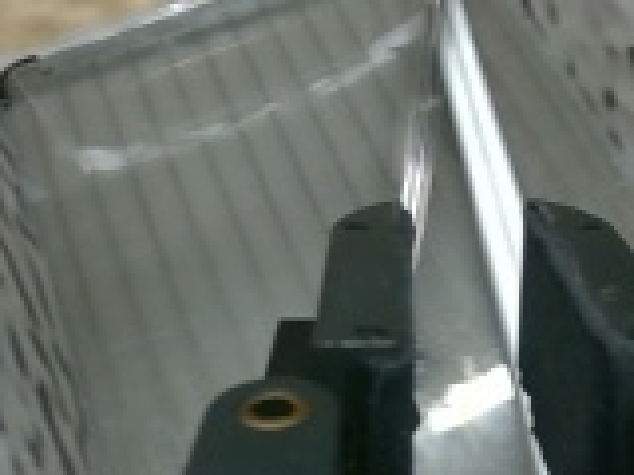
The camera is separated from the flat silver chopstick located at (493, 188) by 22.0 centimeters.
The camera is separated from the spot at (152, 116) by 24.2 centimeters.
In camera coordinates, the spot at (457, 354) has a depth of 20.3 centimeters.
Seen from the camera, the spot at (61, 136) lies at a depth of 24.2 centimeters.
